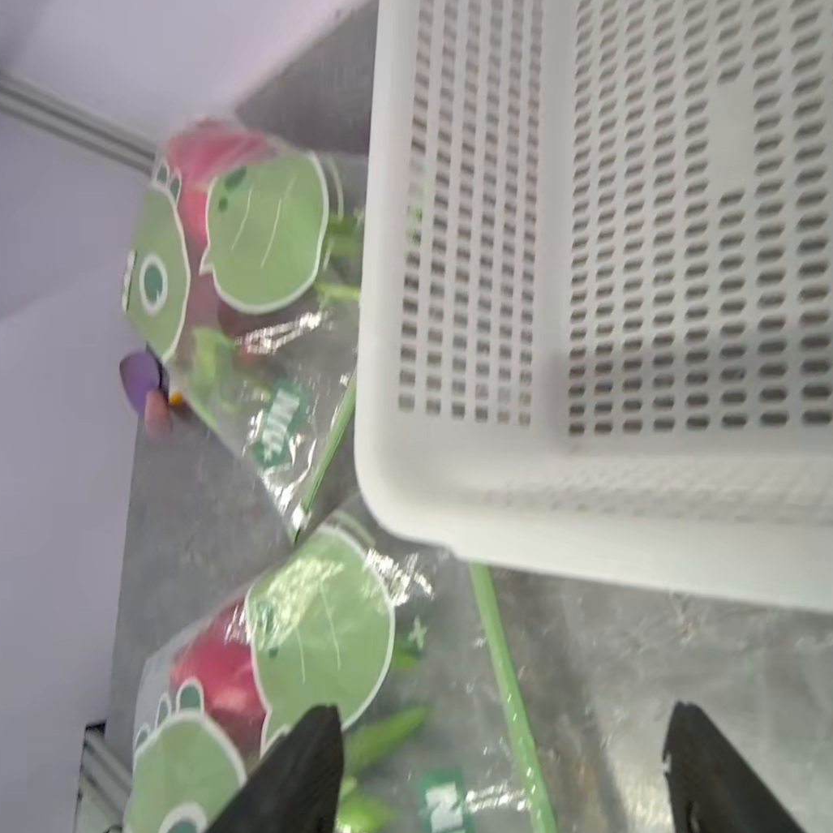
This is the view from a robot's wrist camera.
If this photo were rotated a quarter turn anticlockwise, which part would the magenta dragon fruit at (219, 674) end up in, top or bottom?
Bottom

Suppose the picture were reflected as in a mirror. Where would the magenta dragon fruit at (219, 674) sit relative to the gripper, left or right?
Right

